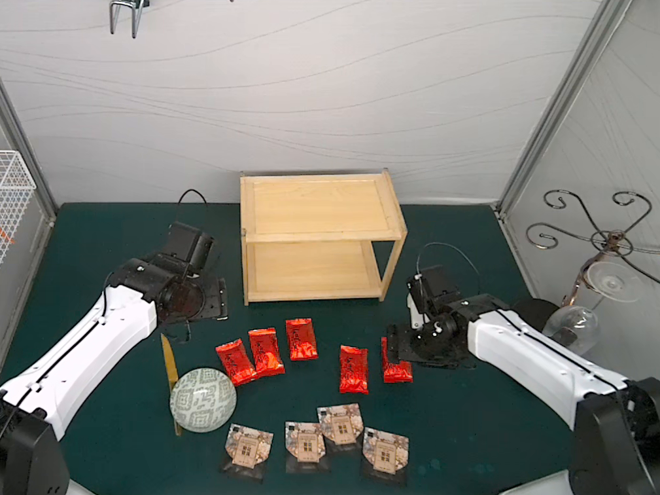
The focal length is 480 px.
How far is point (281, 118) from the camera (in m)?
1.066
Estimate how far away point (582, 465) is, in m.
0.468
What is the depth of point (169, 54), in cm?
94.7
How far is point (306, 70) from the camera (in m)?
0.987
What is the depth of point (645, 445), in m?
0.478
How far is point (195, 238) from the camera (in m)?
0.658
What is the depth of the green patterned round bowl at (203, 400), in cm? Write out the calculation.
Edge pixels: (203, 366), (203, 433)
True span: about 11.8 cm
Span in pixels = 433 - 366 = 67 px
Depth = focal length * true span / span in pixels = 480 * 11.8 / 67 = 84.5 cm
